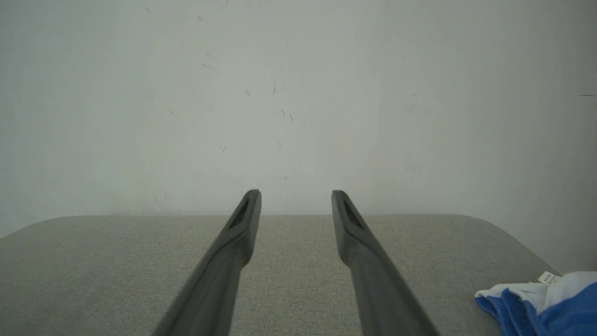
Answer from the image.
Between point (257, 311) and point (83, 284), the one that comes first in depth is point (257, 311).
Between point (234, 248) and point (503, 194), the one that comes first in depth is point (234, 248).
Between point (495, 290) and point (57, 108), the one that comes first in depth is point (495, 290).
